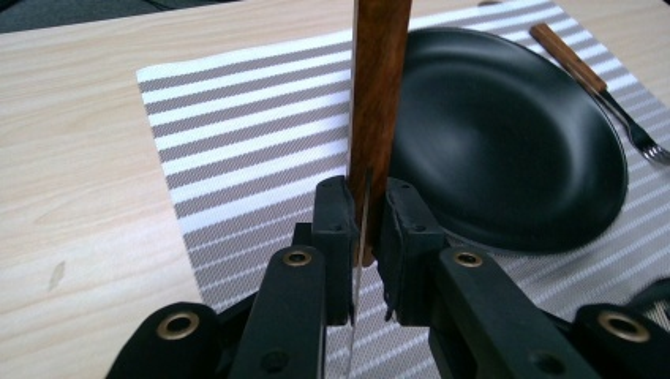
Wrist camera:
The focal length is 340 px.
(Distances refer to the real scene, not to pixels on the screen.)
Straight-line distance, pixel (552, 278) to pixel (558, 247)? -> 3.0 centimetres
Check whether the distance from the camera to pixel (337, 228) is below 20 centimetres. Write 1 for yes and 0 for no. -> 1
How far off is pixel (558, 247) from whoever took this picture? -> 21.5 centimetres
